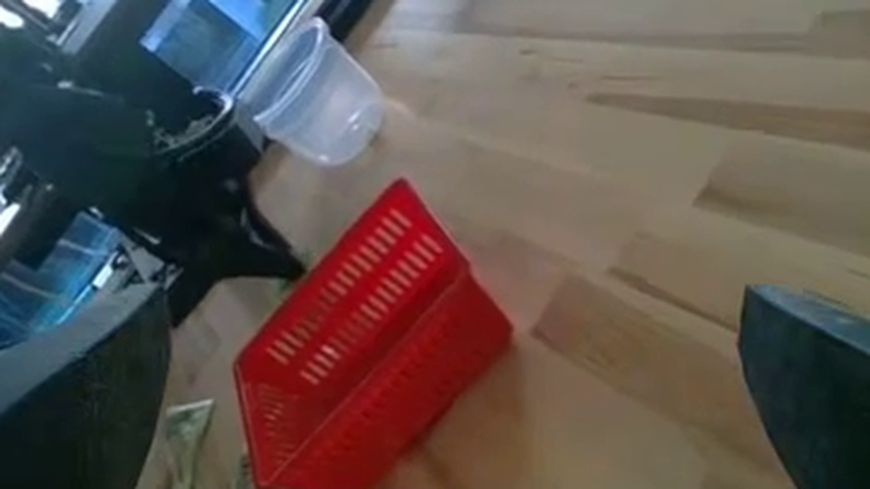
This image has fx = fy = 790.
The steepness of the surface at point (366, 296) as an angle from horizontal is 73°.
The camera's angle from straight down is 56°.
